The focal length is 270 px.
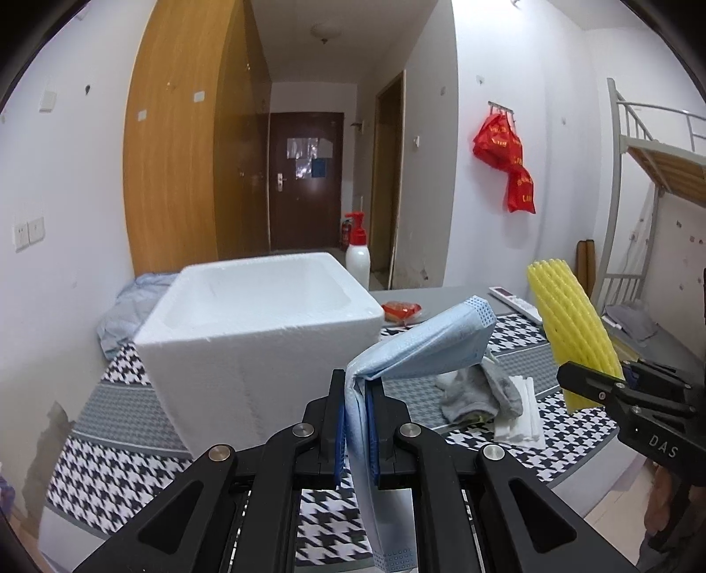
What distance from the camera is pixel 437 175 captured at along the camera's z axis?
4.775 feet

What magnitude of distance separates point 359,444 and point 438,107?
1816mm

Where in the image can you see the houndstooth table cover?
[115, 463]

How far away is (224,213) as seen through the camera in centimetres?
139.9

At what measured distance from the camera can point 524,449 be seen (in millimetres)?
238

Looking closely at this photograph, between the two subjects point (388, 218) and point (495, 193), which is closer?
point (495, 193)

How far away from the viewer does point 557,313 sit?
0.148 metres

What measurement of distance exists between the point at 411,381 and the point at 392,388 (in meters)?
0.030

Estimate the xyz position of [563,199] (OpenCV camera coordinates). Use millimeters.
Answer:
(1549, -798, 1460)

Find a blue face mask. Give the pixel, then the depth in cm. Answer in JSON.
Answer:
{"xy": [424, 348], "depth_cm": 11.3}

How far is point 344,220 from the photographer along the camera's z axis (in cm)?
383.3

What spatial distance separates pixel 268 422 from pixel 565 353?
0.225 metres

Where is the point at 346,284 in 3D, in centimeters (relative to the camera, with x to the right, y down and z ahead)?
(-0.7, -1.9, 23.3)

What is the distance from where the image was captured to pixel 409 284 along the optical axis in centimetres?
204.5

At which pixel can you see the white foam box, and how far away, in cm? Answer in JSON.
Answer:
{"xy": [265, 304], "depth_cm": 31.2}

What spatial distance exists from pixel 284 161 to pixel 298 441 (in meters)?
3.937

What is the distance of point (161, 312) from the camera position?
174 millimetres

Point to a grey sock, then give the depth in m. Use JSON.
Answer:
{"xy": [479, 392], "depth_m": 0.284}

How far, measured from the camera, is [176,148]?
1.001m

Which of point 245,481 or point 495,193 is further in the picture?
point 495,193

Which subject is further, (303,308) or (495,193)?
(495,193)
